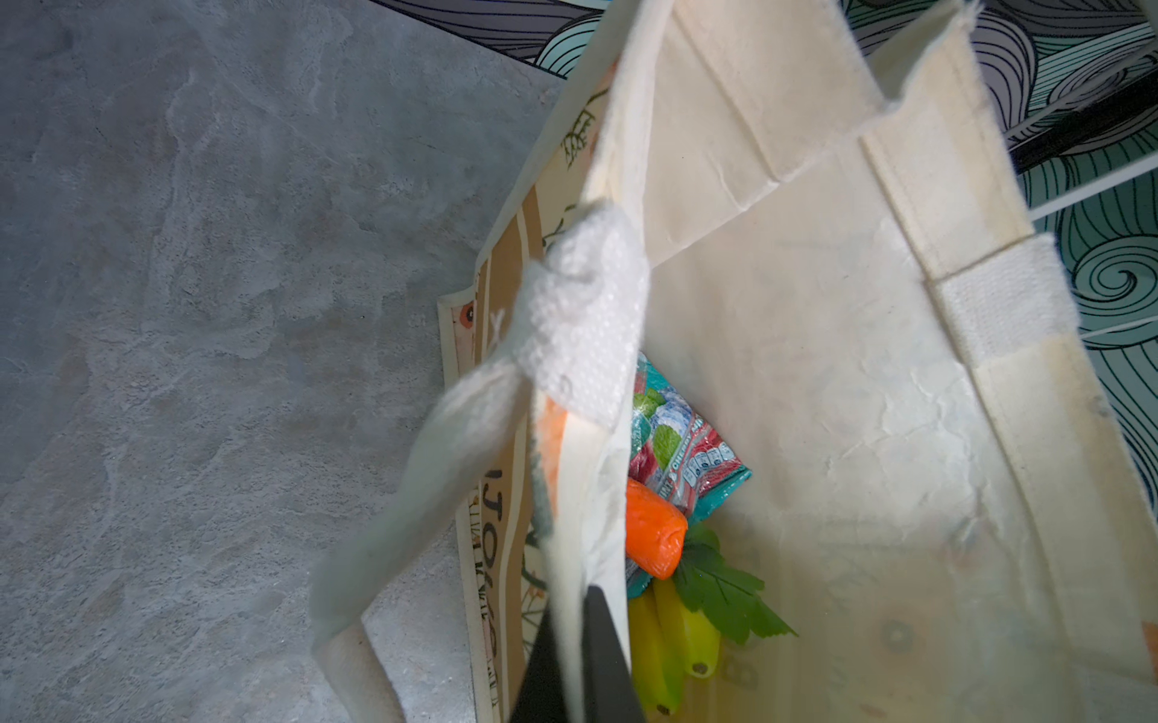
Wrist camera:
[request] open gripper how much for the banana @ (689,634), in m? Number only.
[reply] 0.025
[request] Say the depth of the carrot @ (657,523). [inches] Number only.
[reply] 9.0
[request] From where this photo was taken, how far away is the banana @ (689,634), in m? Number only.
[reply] 0.214
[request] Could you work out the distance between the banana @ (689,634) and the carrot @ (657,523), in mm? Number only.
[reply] 54
